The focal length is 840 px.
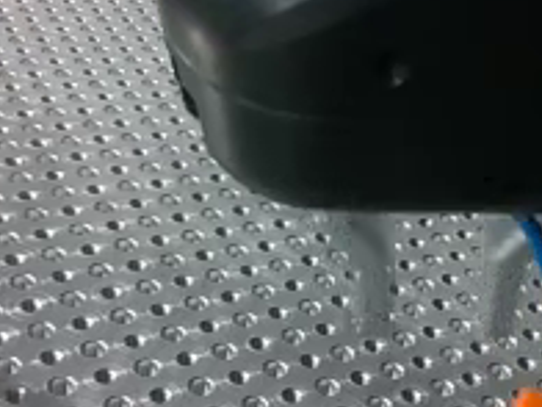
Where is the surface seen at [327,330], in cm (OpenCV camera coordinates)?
(2.2, 5.0, 33.0)

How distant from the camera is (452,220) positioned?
40.9 centimetres

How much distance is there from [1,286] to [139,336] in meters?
0.056

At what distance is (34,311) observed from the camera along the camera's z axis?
0.315 metres

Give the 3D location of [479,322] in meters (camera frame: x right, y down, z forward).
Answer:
(0.087, 0.050, 0.344)

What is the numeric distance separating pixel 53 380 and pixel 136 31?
302 millimetres

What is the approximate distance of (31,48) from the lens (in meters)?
0.498

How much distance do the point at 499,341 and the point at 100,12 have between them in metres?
0.346

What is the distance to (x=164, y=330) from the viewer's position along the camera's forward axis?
0.317m

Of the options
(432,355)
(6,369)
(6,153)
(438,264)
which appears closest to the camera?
(6,369)

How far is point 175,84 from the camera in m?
0.494

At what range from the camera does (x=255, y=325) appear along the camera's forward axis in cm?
32.4

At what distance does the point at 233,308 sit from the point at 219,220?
2.44 inches

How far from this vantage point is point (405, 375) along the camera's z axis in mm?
310

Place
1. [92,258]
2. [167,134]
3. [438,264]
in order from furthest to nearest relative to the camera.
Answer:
1. [167,134]
2. [438,264]
3. [92,258]

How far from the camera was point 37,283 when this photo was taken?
328 millimetres

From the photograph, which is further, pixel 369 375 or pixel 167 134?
pixel 167 134

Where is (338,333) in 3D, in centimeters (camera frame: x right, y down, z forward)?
(2.6, 5.1, 32.5)

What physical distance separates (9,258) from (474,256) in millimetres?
201

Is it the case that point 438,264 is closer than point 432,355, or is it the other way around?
point 432,355

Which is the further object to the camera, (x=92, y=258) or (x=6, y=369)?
(x=92, y=258)

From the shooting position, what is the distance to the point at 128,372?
0.966ft

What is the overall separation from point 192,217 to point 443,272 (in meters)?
0.115
